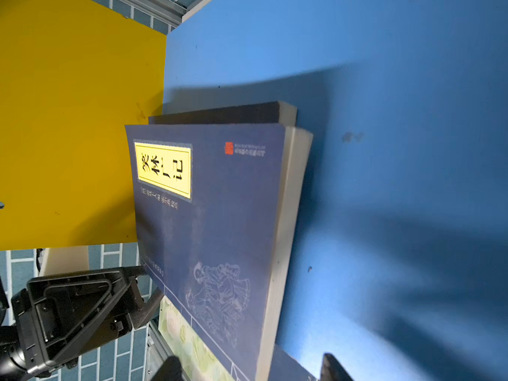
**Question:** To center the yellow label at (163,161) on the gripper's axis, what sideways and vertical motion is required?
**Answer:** Go 6 cm left and 4 cm up.

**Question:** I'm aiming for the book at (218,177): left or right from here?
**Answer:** Left, that's it.

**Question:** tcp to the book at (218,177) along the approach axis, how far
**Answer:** Approximately 7 cm.

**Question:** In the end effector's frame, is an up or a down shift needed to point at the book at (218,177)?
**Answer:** Go up.

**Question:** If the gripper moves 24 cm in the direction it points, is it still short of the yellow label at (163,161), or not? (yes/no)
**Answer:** No

